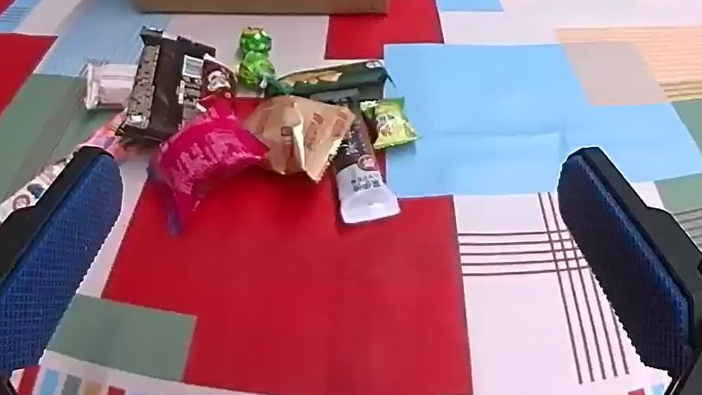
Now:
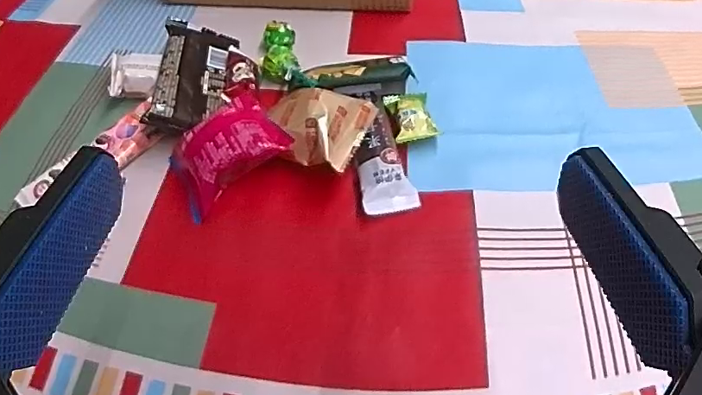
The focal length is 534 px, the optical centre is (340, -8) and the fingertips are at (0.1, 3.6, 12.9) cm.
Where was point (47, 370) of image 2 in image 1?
[31, 385]
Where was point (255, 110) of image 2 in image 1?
[230, 119]
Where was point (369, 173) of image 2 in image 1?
[346, 180]
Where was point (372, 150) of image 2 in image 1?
[349, 157]
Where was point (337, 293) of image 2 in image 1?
[317, 303]
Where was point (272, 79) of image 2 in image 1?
[248, 87]
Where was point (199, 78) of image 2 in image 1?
[174, 87]
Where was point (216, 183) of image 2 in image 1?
[193, 194]
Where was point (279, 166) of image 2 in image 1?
[255, 175]
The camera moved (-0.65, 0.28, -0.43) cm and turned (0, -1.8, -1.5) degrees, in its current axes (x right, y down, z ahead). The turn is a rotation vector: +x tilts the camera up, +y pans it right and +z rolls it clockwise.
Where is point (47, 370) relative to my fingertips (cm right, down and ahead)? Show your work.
In image 1: (31, 385)
Lens distortion: too large to triangulate
Estimated depth ≈ 18.2 cm
Right of the camera ≈ -14.3 cm
Down from the camera ≈ 18.5 cm
From the fingertips = (right, down, depth) − fingertips = (-14.3, 18.5, 18.2) − (0.1, 3.6, 12.9) = (-14.4, 14.9, 5.3) cm
Would closing now pinch that exact spot? no
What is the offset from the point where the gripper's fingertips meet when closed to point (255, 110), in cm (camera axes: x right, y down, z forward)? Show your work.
In image 1: (230, 119)
Lens distortion: too large to triangulate
Estimated depth ≈ 31.0 cm
Right of the camera ≈ -5.1 cm
Down from the camera ≈ 7.0 cm
From the fingertips = (right, down, depth) − fingertips = (-5.1, 7.0, 31.0) − (0.1, 3.6, 12.9) = (-5.2, 3.4, 18.1) cm
Would closing now pinch that exact spot? no
